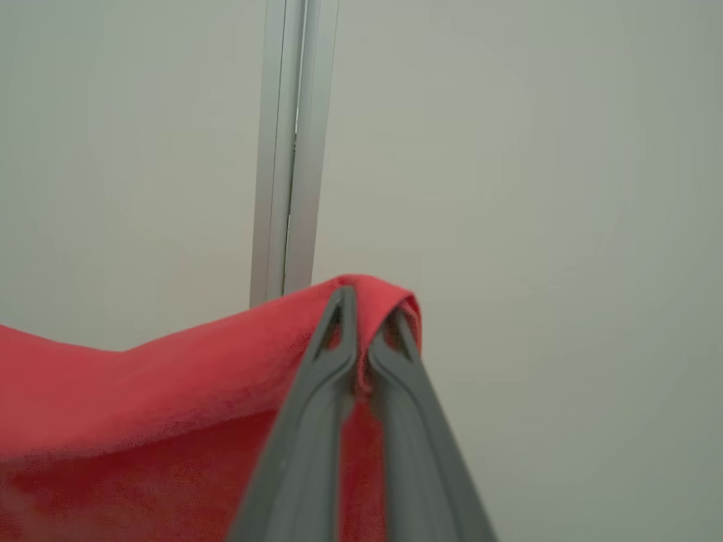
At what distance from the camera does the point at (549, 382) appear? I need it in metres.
about 0.471 m
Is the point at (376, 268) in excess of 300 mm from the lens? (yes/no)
yes
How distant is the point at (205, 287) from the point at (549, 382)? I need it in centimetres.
about 42.4 cm
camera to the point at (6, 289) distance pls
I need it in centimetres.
about 49.5 cm
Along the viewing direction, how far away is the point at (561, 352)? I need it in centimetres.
about 46.4 cm
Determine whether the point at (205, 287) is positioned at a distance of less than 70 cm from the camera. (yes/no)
yes
